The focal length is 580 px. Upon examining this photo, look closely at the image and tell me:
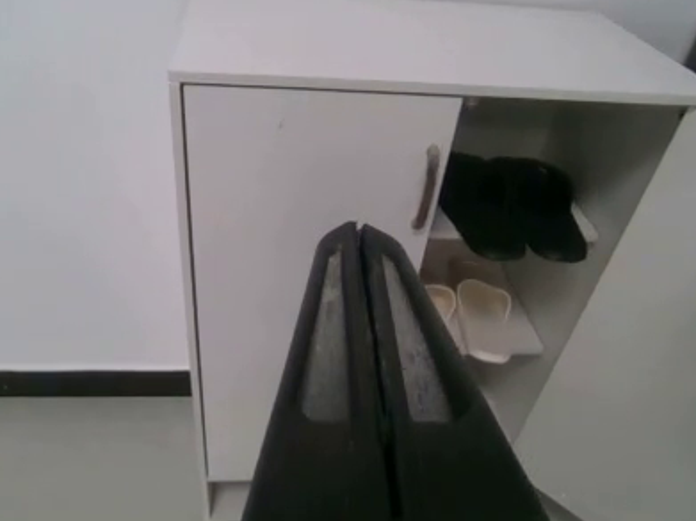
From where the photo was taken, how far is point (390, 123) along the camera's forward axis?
0.47 m

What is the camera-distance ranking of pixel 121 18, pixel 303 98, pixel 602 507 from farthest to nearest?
pixel 602 507
pixel 121 18
pixel 303 98

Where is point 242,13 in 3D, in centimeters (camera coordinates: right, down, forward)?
(-9.8, -22.9, 54.0)

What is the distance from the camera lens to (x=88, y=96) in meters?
0.67

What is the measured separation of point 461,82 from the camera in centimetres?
45.4

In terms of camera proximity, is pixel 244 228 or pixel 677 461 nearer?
pixel 244 228

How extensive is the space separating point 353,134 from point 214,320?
0.758 feet

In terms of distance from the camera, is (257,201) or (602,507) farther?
(602,507)

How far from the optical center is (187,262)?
51.2 centimetres

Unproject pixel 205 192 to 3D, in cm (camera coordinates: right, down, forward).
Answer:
(-11.7, -5.5, 47.3)

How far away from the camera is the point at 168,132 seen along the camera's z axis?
0.70 metres

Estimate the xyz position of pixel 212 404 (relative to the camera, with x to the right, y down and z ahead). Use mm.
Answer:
(-153, 162, 648)

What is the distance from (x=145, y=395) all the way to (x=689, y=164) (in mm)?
843

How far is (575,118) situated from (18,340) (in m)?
0.86

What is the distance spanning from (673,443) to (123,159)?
0.72 m

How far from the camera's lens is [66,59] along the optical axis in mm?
639

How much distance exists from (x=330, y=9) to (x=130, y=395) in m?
0.71

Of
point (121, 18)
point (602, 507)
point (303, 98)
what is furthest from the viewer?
point (602, 507)

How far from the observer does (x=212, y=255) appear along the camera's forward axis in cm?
51.4

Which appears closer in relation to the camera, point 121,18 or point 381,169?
point 381,169

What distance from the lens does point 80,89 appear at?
661mm

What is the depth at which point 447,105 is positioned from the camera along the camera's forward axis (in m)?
0.47

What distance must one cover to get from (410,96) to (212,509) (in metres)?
0.68
